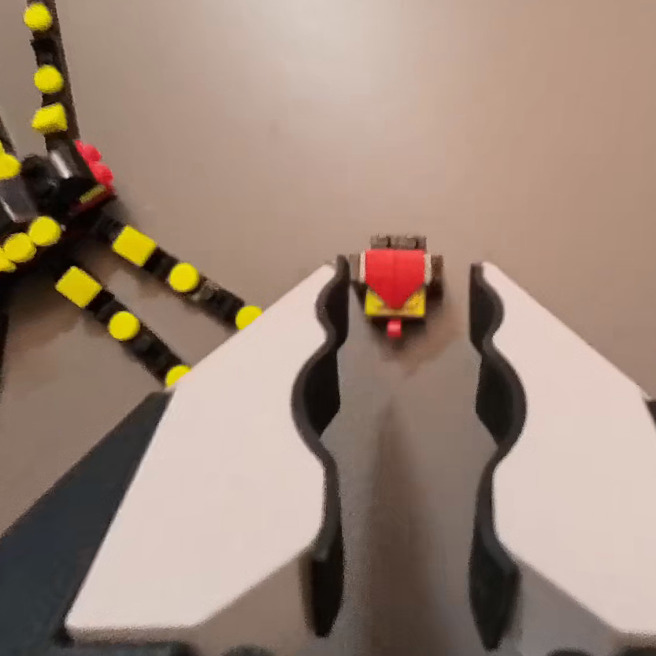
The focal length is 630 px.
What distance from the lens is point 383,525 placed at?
0.570 feet

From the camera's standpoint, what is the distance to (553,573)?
6.6 centimetres

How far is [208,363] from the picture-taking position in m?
0.10

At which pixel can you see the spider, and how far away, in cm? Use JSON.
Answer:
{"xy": [1, 230], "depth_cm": 19.0}

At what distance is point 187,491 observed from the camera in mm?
81

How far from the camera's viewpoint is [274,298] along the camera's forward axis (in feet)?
0.64

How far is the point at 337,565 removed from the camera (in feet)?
0.25

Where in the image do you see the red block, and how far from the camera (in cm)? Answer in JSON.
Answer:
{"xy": [392, 288], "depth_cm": 17.0}

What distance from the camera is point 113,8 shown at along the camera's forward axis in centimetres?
22.7
